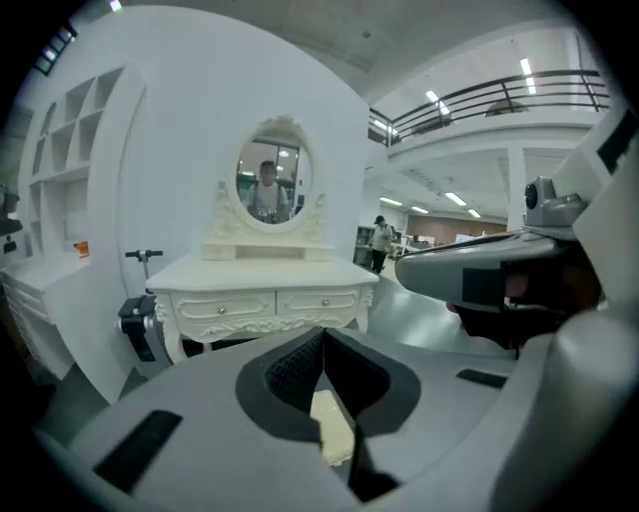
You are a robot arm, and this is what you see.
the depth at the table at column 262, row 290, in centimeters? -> 52.1
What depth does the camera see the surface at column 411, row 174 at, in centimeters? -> 337.3
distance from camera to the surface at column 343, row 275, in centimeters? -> 69.8
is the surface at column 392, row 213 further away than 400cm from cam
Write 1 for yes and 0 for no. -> 1
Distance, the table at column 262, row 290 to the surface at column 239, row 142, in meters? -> 0.793
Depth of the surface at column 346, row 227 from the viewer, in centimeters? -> 108.6
